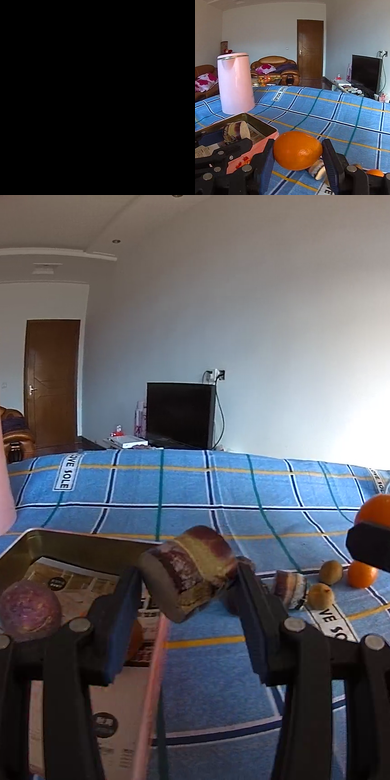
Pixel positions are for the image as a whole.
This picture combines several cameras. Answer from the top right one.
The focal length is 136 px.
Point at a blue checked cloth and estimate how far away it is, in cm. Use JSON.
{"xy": [373, 153], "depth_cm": 26.2}
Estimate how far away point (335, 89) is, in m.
2.41
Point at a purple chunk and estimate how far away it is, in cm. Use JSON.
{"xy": [236, 132], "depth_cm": 15.6}
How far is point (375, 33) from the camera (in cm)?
147.0
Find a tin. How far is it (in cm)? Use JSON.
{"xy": [261, 129], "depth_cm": 34.0}
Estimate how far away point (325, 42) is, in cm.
407.1
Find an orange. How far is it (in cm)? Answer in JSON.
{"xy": [298, 150], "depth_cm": 9.8}
